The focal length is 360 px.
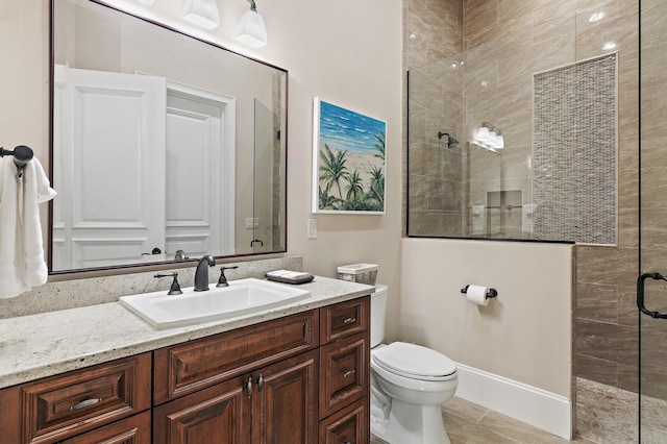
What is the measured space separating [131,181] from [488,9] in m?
3.37

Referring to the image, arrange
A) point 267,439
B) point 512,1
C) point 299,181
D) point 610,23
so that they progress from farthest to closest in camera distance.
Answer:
1. point 512,1
2. point 610,23
3. point 299,181
4. point 267,439

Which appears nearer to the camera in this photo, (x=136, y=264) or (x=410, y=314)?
(x=136, y=264)

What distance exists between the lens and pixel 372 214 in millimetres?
2514

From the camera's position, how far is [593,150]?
2307 millimetres

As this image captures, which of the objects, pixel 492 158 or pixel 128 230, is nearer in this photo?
pixel 128 230

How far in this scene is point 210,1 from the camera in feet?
5.16

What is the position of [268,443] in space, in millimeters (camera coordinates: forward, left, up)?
(1220, 220, -746)

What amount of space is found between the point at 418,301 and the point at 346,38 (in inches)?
75.0

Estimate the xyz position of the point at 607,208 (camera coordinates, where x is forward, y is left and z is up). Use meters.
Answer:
(2.41, -1.82, 0.09)

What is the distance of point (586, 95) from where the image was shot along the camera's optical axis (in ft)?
7.52

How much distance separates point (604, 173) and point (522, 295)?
3.32 ft

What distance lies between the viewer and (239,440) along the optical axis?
1139mm

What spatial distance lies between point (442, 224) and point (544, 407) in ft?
4.21

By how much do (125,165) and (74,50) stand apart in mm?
432

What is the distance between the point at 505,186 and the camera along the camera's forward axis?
2.54 metres

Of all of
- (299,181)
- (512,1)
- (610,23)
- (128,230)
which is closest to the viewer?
(128,230)

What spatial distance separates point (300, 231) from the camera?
209 cm

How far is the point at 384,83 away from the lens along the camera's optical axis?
2648 mm

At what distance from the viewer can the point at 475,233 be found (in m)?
2.51

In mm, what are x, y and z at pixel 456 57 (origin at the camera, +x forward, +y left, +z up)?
(2783, -950, 1262)

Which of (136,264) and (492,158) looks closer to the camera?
(136,264)

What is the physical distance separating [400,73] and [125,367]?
8.68 ft
